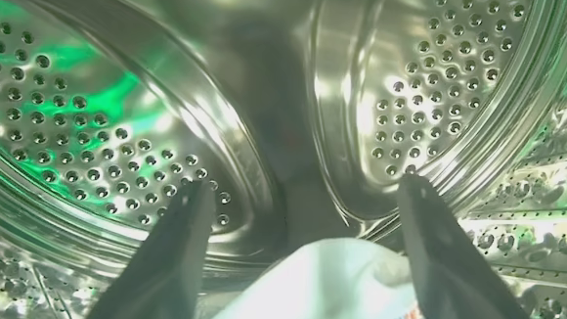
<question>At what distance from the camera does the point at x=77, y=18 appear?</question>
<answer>0.322 meters.</answer>
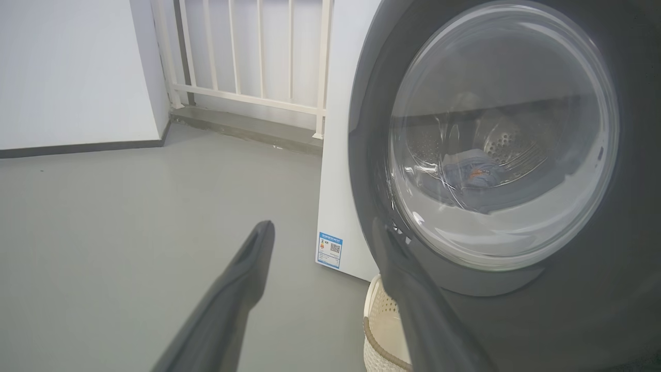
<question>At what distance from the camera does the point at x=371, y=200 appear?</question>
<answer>0.534 meters.</answer>
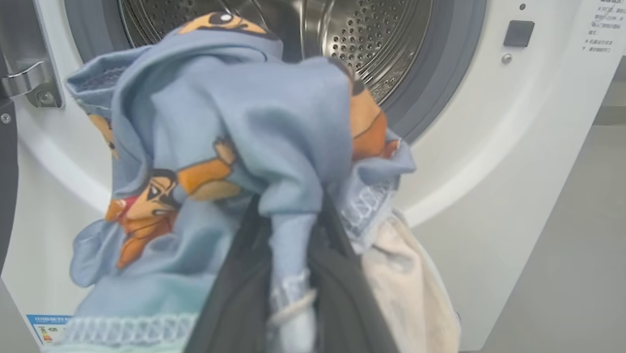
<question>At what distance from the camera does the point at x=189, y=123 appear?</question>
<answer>0.080 meters.</answer>
